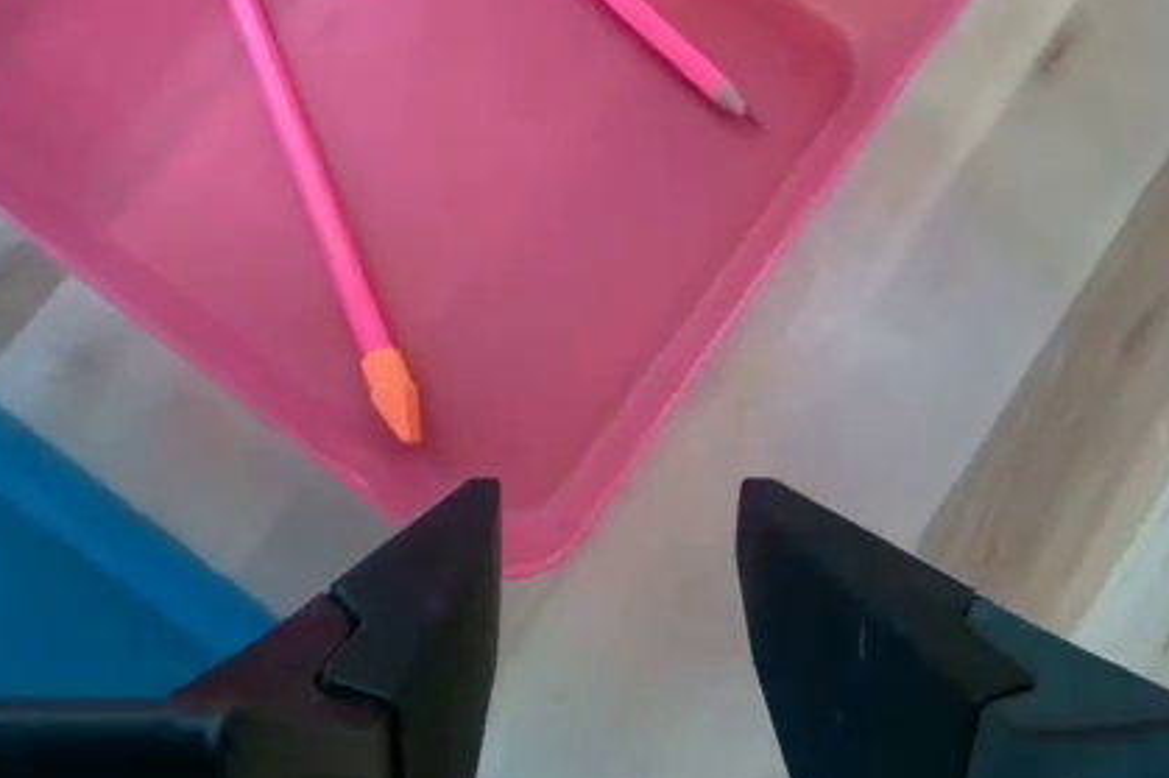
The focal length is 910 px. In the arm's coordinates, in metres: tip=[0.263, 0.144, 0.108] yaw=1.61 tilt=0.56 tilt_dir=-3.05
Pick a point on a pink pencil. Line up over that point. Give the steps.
Pink pencil: pixel (383, 361)
Where the gripper would land: (610, 546)
Gap right in the picture ≈ -0.057 m
Gap up in the picture ≈ 0.046 m
Picture right, in the arm's axes = (cos(yaw), sin(yaw)) = (cos(1.61), sin(1.61)) = (-0.039, 0.999)
Picture up, in the arm's axes = (-sin(yaw), cos(yaw)) = (-0.999, -0.039)
Move = gap right × picture right + gap up × picture up = -0.057 × (-0.039, 0.999) + 0.046 × (-0.999, -0.039) = (-0.044, -0.059) m
Target = tip + move = (0.263, 0.144) + (-0.044, -0.059) = (0.219, 0.085) m
Distance to move = √((-0.044)² + (-0.059)²) = 0.074 m
Lined up before moving (within 0.02 m)? 0.074 ≥ 0.02, so no
